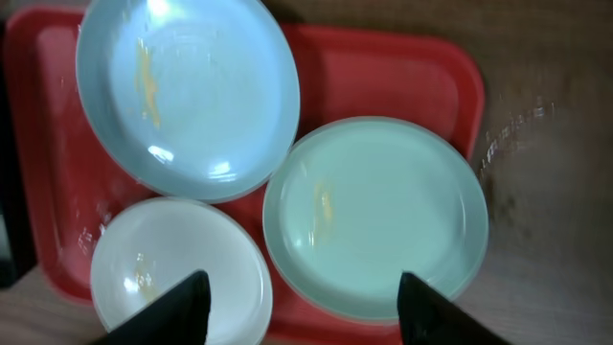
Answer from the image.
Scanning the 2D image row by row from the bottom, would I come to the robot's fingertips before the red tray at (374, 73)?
yes
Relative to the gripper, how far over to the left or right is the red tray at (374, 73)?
5.7 centimetres right
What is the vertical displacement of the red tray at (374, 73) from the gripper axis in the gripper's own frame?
3.8 centimetres up
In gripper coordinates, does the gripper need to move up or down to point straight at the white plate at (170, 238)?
down
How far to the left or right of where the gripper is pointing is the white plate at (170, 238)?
13.4 centimetres left
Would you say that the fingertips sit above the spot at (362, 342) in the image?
yes
